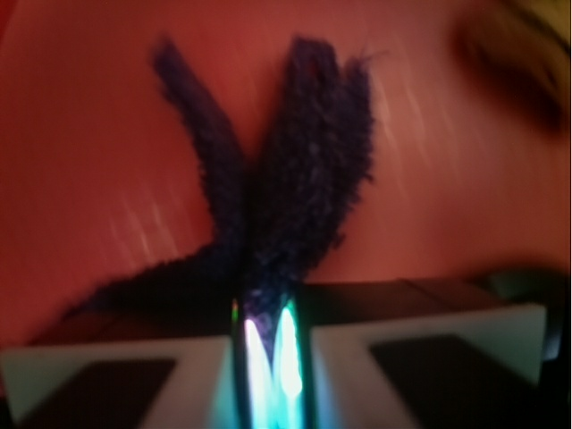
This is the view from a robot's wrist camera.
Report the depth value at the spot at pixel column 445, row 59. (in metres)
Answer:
0.083
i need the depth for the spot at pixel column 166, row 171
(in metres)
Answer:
0.094
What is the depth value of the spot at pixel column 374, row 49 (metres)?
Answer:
0.083
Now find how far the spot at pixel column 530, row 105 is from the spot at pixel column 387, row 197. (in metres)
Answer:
0.054
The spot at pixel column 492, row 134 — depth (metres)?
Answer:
0.087
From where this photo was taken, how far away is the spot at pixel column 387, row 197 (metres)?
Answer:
0.093
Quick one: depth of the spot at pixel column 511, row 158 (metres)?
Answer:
0.089
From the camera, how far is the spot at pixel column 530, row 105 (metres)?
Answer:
0.084
